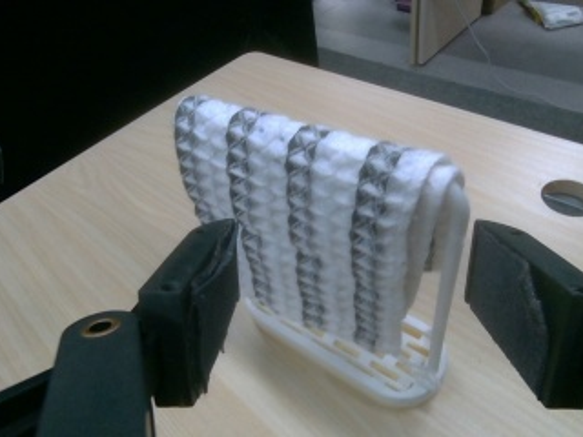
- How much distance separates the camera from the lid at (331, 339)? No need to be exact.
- not found
